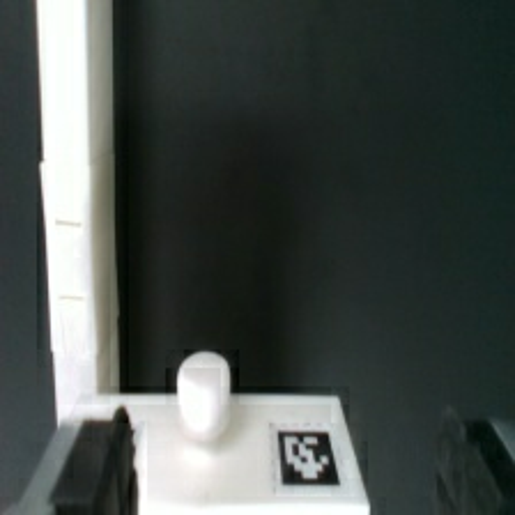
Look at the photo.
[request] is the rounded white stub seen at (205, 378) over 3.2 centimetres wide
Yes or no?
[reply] No
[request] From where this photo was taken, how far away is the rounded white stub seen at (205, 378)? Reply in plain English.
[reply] Looking through the camera, the rounded white stub seen at (205, 378) is about 12.6 centimetres away.
